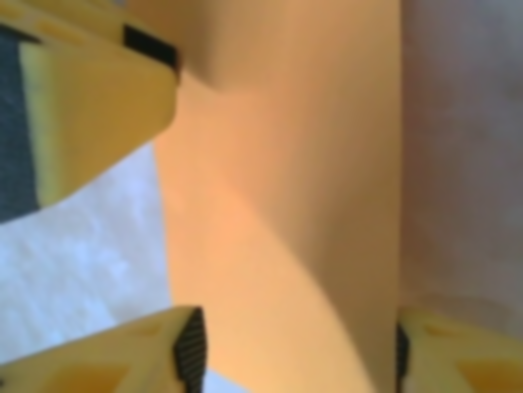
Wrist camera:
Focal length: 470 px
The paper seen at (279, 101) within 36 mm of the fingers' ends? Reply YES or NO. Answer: NO.
